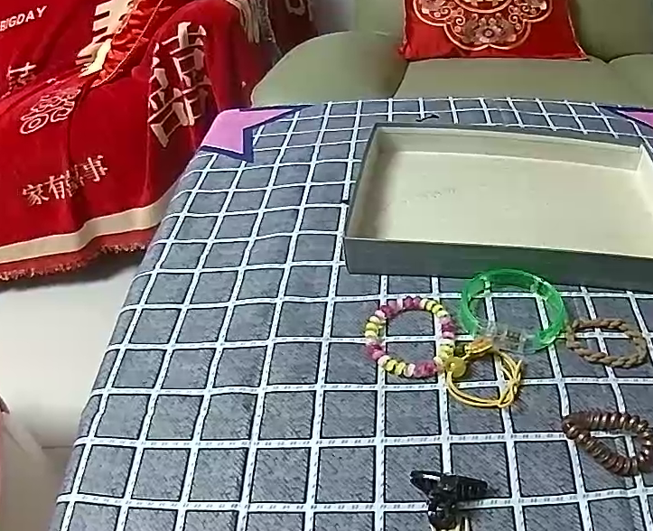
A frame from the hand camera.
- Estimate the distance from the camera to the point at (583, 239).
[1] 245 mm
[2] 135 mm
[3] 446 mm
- [3] 446 mm
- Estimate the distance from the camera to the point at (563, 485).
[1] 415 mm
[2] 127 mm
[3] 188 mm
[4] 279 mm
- [4] 279 mm
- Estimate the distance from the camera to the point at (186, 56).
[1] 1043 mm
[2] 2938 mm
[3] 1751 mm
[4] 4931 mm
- [1] 1043 mm
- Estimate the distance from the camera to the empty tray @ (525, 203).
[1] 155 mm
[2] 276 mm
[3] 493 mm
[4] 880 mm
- [3] 493 mm
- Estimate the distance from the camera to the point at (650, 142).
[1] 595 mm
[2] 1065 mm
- [1] 595 mm
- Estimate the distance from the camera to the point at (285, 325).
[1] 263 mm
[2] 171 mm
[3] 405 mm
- [3] 405 mm
